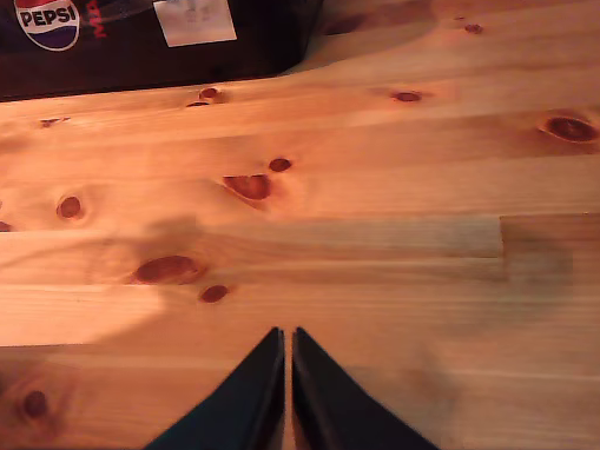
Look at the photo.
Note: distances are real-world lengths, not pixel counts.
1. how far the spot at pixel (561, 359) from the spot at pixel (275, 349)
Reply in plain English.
~0.159 metres
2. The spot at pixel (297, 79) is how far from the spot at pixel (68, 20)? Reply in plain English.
Estimated: 0.196 metres.
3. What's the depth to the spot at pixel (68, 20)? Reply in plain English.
Looks like 0.439 metres.
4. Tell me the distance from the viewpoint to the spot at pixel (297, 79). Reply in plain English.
Close to 0.431 metres.
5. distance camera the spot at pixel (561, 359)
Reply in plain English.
It's 0.224 metres away.
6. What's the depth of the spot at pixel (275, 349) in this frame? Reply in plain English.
0.116 metres, roughly.
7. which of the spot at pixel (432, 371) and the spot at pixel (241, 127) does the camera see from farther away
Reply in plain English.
the spot at pixel (241, 127)
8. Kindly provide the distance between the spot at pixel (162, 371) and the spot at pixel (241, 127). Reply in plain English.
It's about 0.203 metres.
